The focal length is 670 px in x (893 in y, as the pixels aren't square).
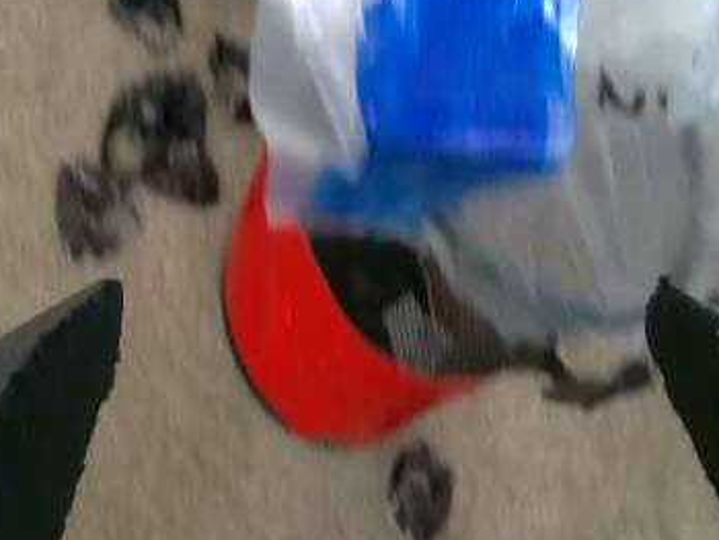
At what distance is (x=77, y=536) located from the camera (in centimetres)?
40.2

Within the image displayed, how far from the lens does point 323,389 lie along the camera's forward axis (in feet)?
1.390

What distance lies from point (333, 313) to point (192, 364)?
0.153m

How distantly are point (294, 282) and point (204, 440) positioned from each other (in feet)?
0.432

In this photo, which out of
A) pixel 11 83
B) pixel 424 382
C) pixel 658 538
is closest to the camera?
pixel 424 382

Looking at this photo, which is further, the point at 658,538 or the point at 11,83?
the point at 658,538

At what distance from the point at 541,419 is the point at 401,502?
0.550ft

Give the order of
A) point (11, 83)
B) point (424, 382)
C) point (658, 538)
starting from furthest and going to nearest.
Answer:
point (658, 538) > point (11, 83) > point (424, 382)

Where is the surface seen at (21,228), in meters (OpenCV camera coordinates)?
(-0.232, -0.021, 0.448)

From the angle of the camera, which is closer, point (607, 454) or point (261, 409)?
point (261, 409)

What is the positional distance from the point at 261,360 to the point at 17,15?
0.896 feet

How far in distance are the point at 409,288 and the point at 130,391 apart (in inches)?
8.30

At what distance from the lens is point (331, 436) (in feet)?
1.559

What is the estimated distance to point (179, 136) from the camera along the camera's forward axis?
1.714 feet

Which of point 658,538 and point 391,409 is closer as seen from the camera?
point 391,409

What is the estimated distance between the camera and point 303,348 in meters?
0.412

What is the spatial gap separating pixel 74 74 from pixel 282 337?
0.767 ft

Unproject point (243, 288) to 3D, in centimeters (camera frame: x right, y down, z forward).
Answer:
(-7.9, 1.0, 45.1)

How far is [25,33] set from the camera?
0.493m

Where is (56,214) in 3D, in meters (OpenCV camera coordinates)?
(-0.214, -0.029, 0.463)

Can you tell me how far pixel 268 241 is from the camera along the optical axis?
16.04 inches

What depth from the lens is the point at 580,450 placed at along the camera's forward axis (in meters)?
0.627

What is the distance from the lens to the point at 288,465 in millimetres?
485
